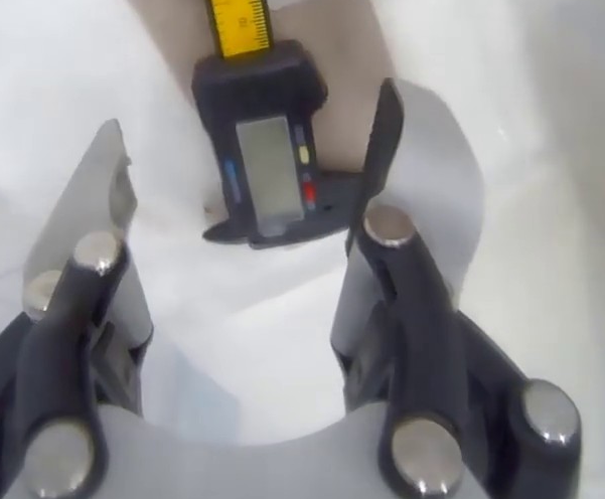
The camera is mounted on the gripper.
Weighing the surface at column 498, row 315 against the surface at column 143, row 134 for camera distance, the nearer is the surface at column 143, row 134.
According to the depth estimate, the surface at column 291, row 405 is 29.1 cm from the camera.
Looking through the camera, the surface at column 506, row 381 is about 8.1 cm away.
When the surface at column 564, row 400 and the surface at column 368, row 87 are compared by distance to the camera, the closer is the surface at column 564, row 400.
